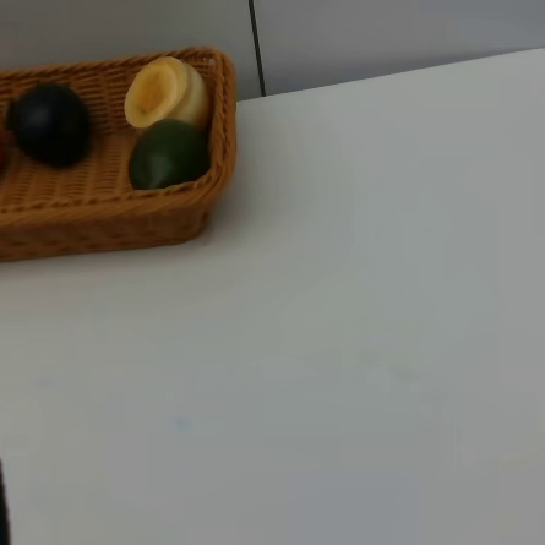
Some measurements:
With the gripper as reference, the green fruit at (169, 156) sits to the left.
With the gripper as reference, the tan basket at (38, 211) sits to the left.
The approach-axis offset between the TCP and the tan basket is 37.8cm.
